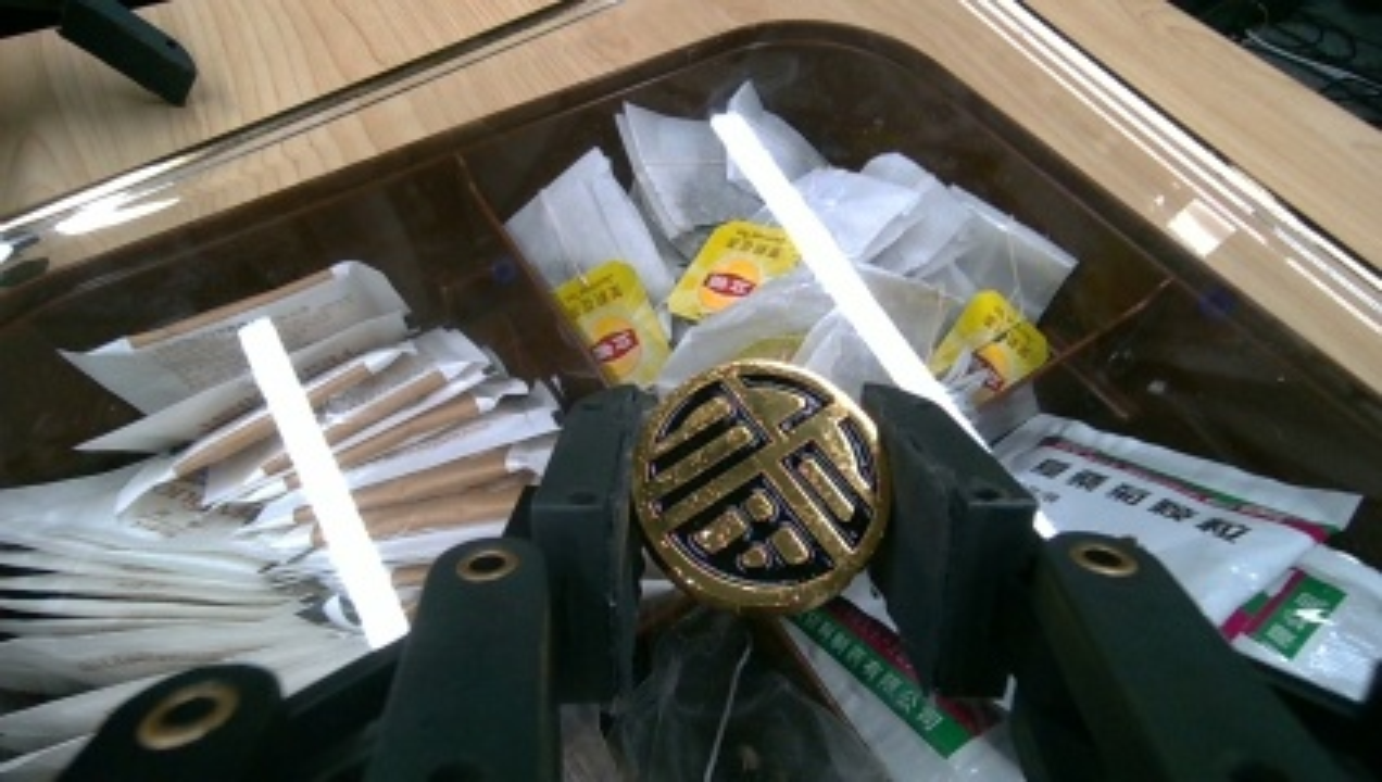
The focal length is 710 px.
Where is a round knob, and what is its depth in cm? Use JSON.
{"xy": [761, 487], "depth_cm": 9.0}
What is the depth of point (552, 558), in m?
0.072
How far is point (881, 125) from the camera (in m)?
0.213
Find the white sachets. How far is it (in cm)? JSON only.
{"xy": [1197, 503], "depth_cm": 14.7}
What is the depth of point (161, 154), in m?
0.259
